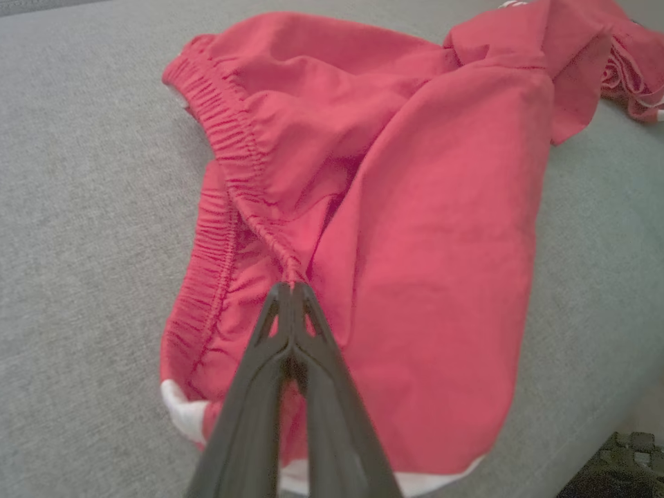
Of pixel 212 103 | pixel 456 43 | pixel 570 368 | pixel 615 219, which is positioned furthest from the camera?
pixel 615 219

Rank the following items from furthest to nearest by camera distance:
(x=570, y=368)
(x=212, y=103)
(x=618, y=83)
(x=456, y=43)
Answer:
1. (x=618, y=83)
2. (x=456, y=43)
3. (x=570, y=368)
4. (x=212, y=103)

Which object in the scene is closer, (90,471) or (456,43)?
(90,471)

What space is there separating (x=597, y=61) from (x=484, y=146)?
131 millimetres

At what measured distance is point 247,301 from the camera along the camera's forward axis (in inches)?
5.19

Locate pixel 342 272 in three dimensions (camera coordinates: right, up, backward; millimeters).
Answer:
(4, -9, -131)

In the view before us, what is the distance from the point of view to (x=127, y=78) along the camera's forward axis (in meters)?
0.199

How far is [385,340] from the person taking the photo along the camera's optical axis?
0.129 m

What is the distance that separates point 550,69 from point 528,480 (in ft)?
0.740

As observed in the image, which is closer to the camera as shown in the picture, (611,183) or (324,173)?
(324,173)

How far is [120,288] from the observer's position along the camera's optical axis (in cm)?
12.8

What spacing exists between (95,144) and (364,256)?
0.150 m

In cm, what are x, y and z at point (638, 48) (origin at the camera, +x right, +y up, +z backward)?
(25.8, 16.9, -30.4)

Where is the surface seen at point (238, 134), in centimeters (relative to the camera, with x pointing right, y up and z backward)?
(-3.8, 4.6, -13.3)

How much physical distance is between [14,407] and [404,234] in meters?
0.158

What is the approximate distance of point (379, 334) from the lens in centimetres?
13.0

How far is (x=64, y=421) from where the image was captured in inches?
3.96

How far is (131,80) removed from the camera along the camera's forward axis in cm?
19.8

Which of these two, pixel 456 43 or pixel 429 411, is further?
pixel 456 43

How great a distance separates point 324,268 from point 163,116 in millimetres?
135

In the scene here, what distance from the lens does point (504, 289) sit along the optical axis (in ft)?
0.449

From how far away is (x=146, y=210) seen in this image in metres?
0.149

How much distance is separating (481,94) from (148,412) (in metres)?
0.202
